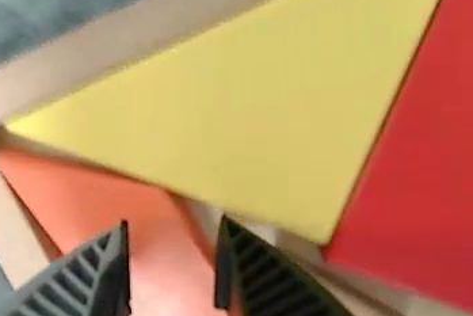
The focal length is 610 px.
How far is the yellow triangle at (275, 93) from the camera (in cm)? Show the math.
Real size ≈ 4.6 cm
Endpoints: (239, 15), (336, 223)
Size in pixels = √((336 − 239)² + (223 − 15)²) = 230 px
Depth = focal length × real size / size in pixels = 610 × 4.6 / 230 = 12.2 cm
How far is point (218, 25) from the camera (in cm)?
11.6
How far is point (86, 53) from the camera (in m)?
0.118
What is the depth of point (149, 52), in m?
0.118
